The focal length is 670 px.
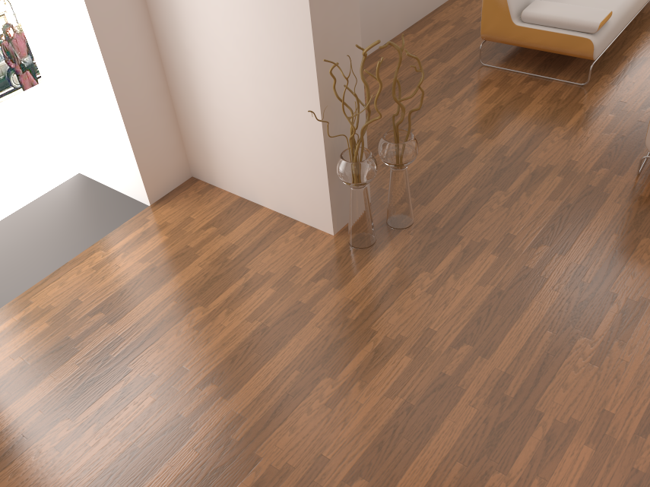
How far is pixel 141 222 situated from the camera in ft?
12.8

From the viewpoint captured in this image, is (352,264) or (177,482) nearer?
(177,482)

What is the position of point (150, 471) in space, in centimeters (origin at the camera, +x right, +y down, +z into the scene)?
(-69, 90, 264)

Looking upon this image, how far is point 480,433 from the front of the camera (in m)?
2.64

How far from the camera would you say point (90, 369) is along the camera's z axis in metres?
3.08

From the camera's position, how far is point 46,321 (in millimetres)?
3345

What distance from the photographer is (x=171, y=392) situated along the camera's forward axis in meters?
2.93

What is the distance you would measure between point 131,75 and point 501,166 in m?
2.16

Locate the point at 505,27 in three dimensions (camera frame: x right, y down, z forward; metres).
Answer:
(1.26, -1.51, 4.74)

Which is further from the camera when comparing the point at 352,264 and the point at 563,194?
the point at 563,194

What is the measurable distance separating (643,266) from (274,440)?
1949 mm

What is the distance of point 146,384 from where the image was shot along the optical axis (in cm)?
298

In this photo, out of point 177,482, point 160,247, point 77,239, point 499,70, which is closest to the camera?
point 177,482

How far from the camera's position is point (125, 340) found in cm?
320

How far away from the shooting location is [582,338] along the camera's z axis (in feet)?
9.71

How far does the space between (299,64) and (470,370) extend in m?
1.56

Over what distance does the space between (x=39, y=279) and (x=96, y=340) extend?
149 centimetres

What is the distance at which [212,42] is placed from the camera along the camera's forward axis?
3378 mm

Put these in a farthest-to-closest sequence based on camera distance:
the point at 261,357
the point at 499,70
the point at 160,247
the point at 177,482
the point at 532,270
1. the point at 499,70
2. the point at 160,247
3. the point at 532,270
4. the point at 261,357
5. the point at 177,482

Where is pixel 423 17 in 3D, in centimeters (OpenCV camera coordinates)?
(84, -193, 580)

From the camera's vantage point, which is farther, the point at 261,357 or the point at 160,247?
the point at 160,247

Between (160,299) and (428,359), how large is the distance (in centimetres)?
138

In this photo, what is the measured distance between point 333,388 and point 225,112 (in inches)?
64.5
